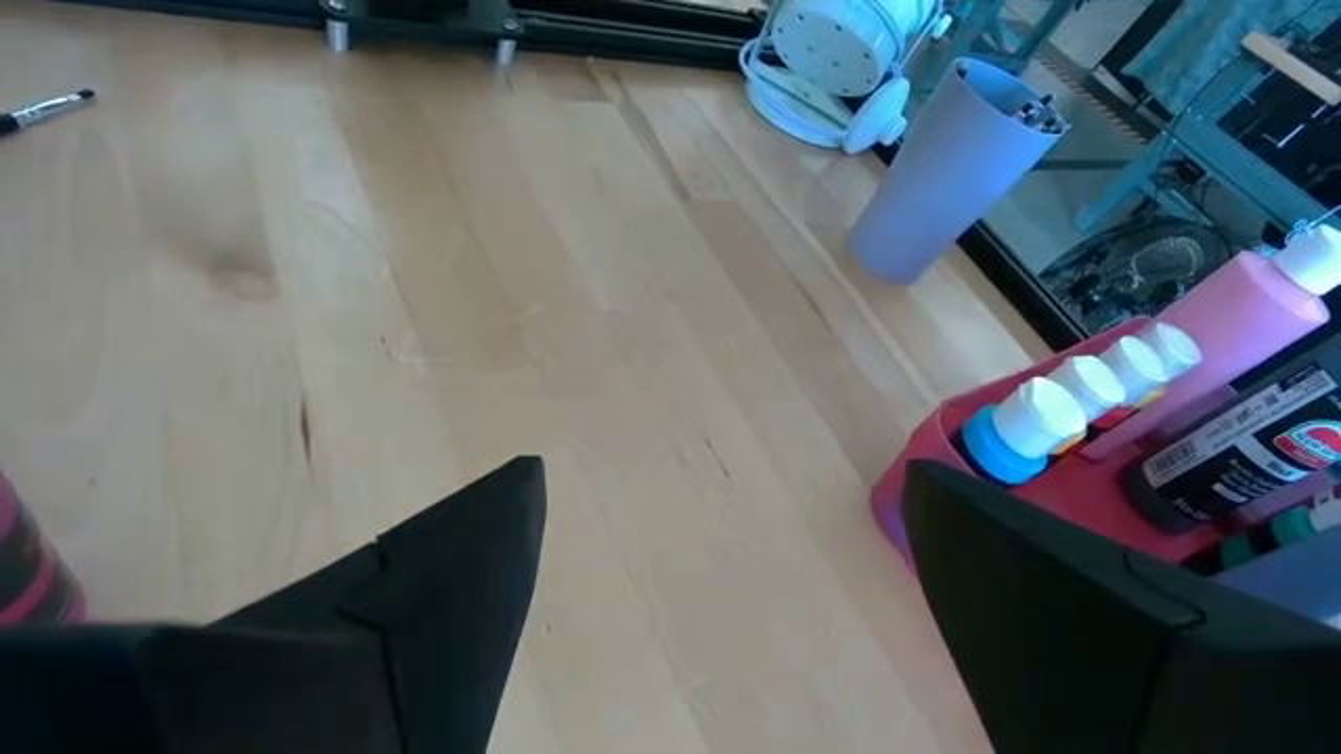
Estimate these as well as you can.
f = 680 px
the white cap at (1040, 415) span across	3.1 cm.
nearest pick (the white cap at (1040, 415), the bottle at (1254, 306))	The white cap.
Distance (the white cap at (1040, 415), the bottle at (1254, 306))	17.2 cm.
